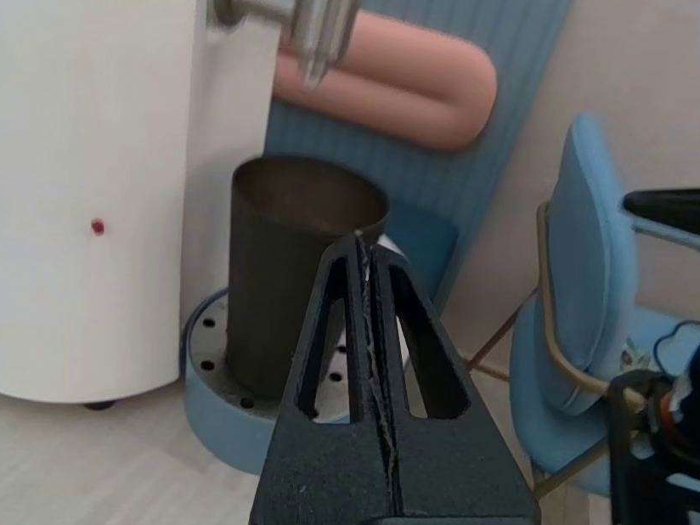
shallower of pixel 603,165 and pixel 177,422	pixel 177,422
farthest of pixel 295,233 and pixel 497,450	pixel 295,233
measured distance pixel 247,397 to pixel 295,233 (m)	0.112
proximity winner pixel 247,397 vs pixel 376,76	pixel 247,397
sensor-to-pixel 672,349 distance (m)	1.112
